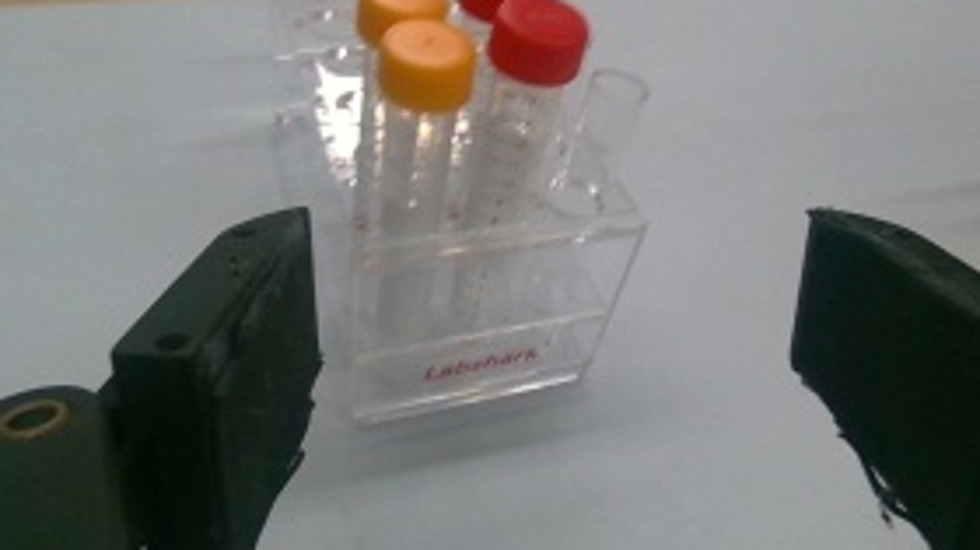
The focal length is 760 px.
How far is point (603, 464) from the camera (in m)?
0.23
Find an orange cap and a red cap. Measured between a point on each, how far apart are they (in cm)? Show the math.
Orange cap: pixel (425, 64), depth ~ 15.5 cm
Red cap: pixel (537, 40), depth ~ 15.8 cm
Gap in the image plane ~ 2.4 cm
Depth gap = 15.8 - 15.5 = 0.3 cm
Straight-line distance = sqrt(gap in the image plane**2 + depth gap**2) = sqrt(2.4**2 + 0.3**2) = 2.4 cm
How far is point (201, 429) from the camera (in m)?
0.07
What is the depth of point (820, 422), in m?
0.25
